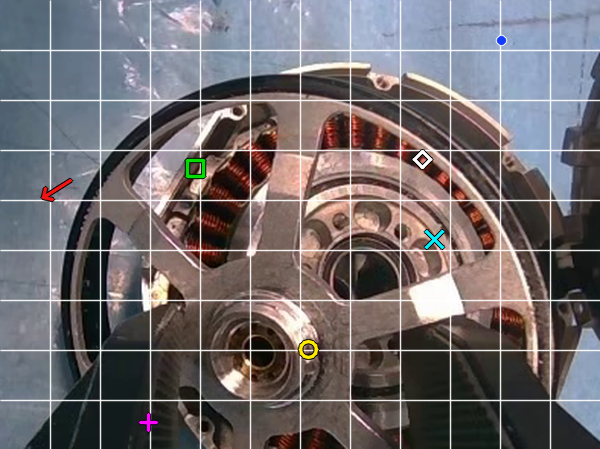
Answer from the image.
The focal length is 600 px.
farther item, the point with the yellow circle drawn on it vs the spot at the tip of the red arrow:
The spot at the tip of the red arrow
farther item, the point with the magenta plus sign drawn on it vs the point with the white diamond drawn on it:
The point with the white diamond drawn on it
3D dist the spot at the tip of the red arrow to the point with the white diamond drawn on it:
87 millimetres
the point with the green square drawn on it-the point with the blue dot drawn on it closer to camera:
The point with the green square drawn on it
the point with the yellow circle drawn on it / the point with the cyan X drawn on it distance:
32 millimetres
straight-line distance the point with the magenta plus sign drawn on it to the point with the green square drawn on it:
56 millimetres
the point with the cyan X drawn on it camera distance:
108 millimetres
